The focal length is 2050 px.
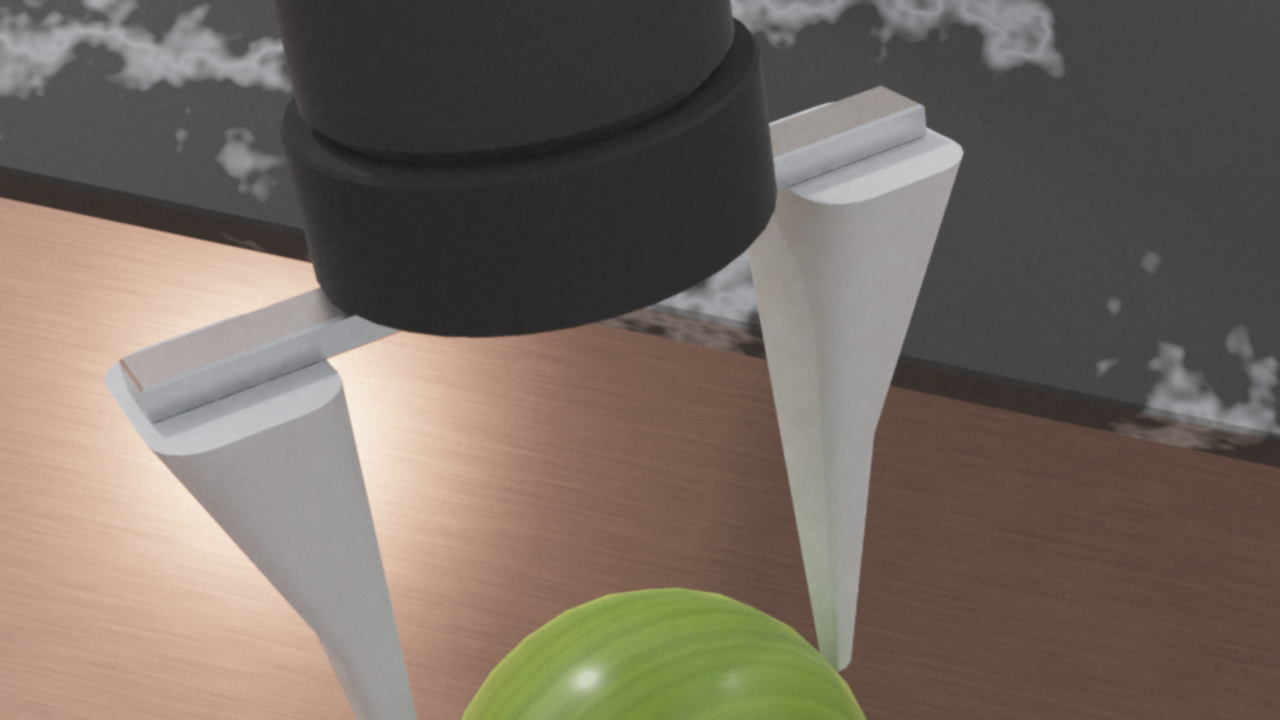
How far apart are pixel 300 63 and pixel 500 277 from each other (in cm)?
4.1

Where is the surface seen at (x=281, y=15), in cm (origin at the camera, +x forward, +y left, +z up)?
(28.6, 5.0, 4.8)

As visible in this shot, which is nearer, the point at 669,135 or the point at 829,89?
the point at 669,135

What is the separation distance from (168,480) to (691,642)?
1044 millimetres

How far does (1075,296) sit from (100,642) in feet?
2.579

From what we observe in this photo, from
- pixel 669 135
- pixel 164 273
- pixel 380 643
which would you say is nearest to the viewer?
pixel 669 135

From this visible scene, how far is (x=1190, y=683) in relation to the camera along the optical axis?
4.232 feet

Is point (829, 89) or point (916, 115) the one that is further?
point (829, 89)

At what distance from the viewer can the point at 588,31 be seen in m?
0.272

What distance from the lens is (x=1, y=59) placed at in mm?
771

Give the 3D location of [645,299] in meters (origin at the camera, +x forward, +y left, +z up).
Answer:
(0.288, -0.001, 0.009)

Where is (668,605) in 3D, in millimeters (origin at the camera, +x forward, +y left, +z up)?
(361, -5, -43)

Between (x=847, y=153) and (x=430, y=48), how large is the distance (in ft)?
0.291

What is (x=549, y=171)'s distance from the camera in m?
0.276

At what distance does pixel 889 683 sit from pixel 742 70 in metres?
1.035

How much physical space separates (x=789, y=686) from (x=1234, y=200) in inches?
17.84

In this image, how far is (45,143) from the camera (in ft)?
2.488

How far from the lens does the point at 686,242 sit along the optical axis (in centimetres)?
28.9

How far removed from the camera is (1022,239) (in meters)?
0.741

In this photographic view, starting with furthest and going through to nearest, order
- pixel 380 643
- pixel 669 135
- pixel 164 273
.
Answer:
pixel 164 273 → pixel 380 643 → pixel 669 135

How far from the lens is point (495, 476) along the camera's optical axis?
4.408 ft

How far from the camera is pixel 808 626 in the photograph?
1.305 m

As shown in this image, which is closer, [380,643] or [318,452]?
[318,452]
